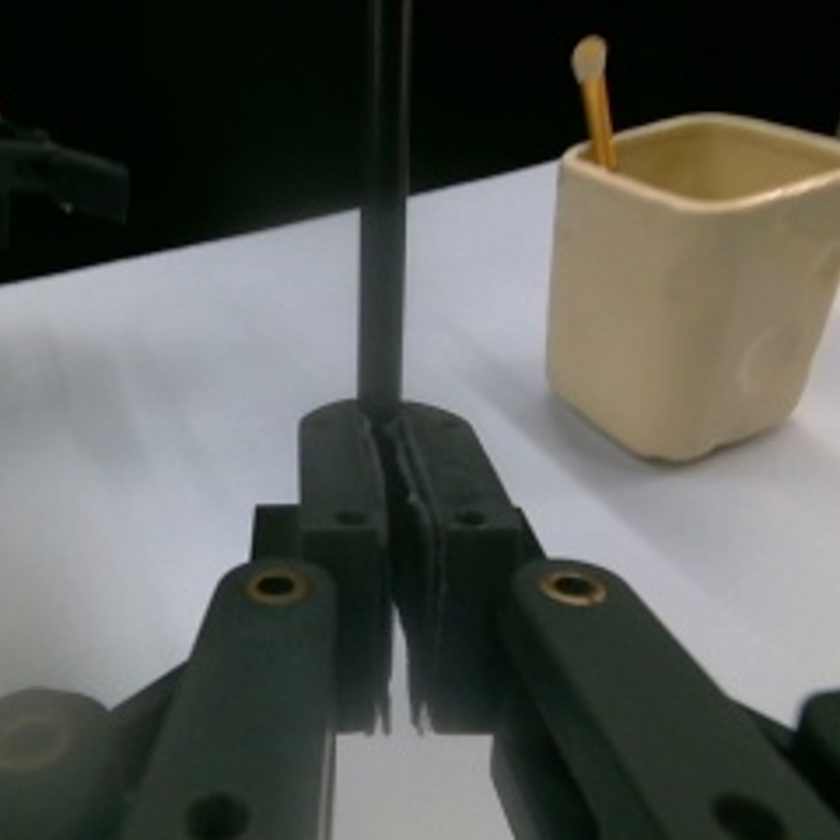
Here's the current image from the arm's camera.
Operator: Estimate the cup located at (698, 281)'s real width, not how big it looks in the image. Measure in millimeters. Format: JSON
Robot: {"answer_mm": 101}
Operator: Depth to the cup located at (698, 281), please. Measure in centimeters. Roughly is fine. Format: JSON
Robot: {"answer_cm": 25}
